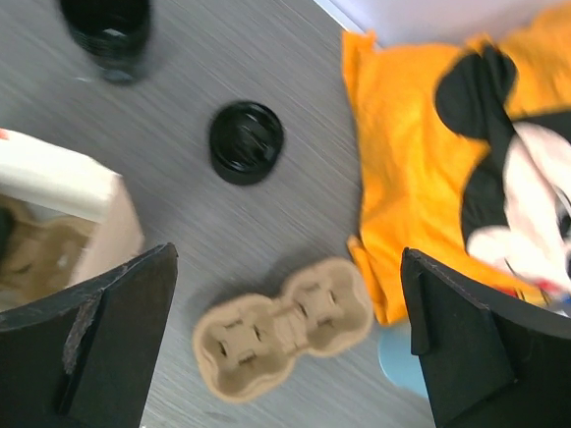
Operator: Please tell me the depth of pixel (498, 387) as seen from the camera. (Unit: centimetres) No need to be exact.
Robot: 8 cm.
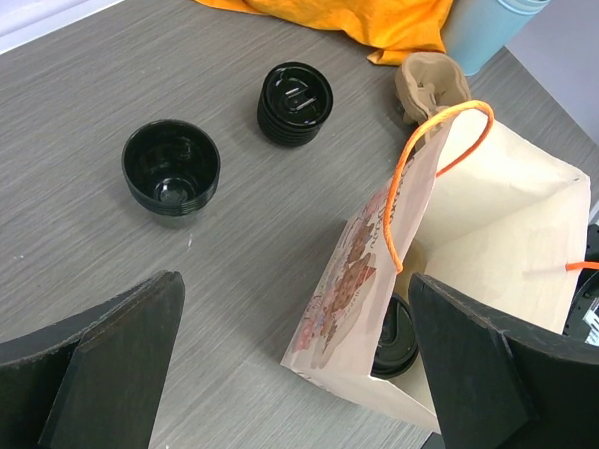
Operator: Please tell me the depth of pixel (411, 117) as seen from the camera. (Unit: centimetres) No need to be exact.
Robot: 57 cm.
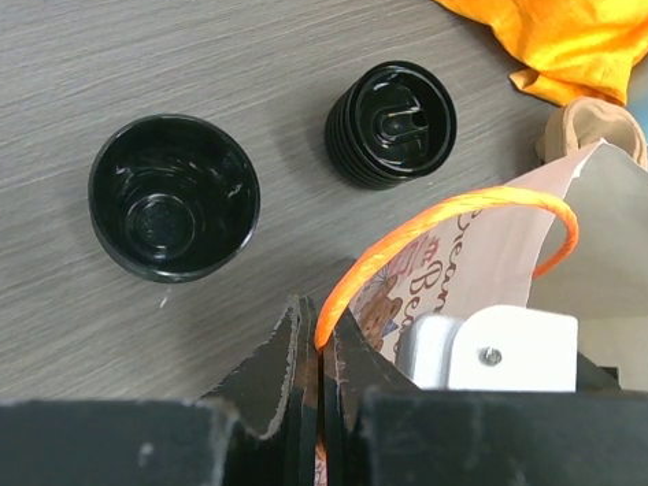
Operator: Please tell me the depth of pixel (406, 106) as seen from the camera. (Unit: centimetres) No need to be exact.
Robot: 42 cm.
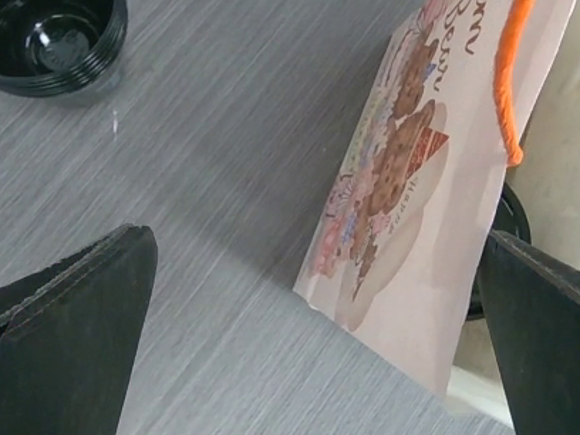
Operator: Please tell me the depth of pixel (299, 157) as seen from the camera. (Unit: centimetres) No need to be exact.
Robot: 41 cm.
